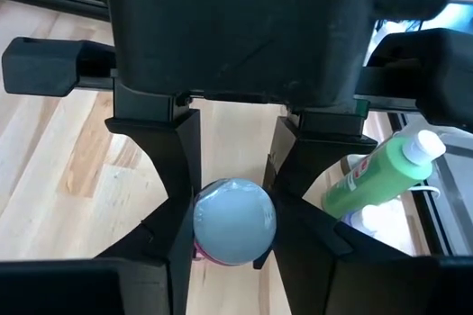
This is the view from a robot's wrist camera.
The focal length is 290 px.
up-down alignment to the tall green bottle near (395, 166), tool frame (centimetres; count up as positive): -6
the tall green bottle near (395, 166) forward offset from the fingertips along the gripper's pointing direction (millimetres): 165
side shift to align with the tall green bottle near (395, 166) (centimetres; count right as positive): 17
